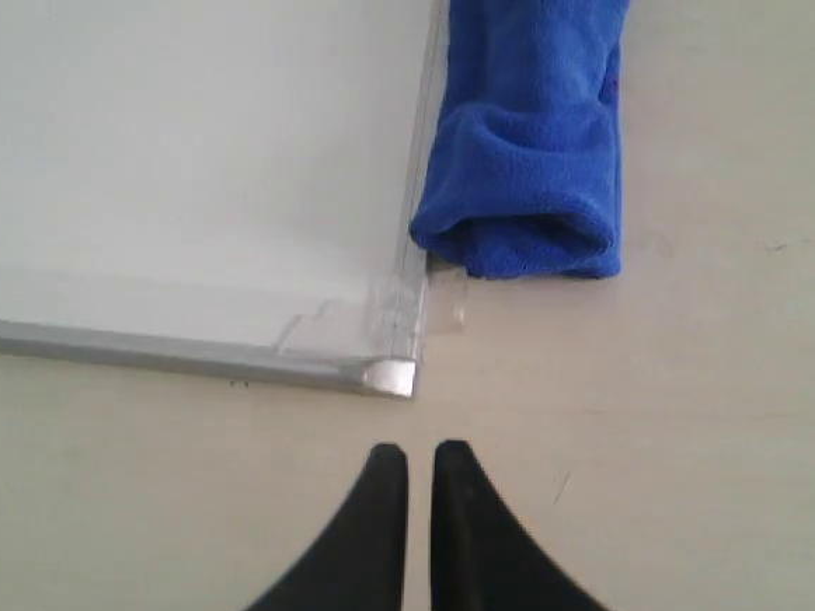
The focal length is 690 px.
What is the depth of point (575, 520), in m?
0.264
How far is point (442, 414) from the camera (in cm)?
28.6
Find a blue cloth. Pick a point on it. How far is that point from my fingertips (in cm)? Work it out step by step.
Where the fingertips would meet: pixel (435, 502), depth ≈ 12.0 cm
Blue cloth: pixel (533, 140), depth ≈ 26.3 cm
Ahead = object depth − fingertip depth = 26.3 − 12.0 = 14.3 cm
Right of the fingertips ≈ 3.9 cm
Down from the fingertips ≈ -9.7 cm
Distance = √(ahead² + right² + down²) = √(14.3² + 3.9² + (-9.7)²) = 17.7 cm
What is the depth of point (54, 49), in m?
0.369
